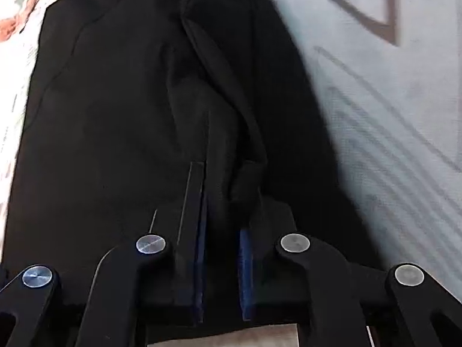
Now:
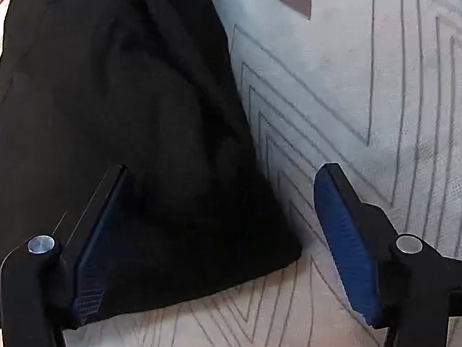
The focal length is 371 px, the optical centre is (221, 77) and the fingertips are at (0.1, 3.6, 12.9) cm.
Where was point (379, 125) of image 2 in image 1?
out of view
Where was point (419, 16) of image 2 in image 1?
out of view
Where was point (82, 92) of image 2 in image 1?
[127, 112]
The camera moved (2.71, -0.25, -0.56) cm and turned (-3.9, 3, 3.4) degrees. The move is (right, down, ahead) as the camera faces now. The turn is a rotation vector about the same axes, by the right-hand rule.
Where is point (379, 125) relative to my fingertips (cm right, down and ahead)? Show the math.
Match in image 1: out of view, so can't triangulate
Depth ≈ 11.4 cm
Right of the camera ≈ 5.2 cm
Down from the camera ≈ 1.6 cm
Offset = (right, down, depth) - fingertips = (5.2, 1.6, 11.4) - (0.1, 3.6, 12.9) = (5.1, -2.0, -1.5) cm
Between the fingers? no
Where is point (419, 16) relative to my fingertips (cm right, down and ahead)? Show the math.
Match in image 1: out of view, so can't triangulate
Depth ≈ 11.3 cm
Right of the camera ≈ 6.8 cm
Down from the camera ≈ -2.1 cm
Offset = (right, down, depth) - fingertips = (6.8, -2.1, 11.3) - (0.1, 3.6, 12.9) = (6.7, -5.7, -1.6) cm
Between the fingers? no
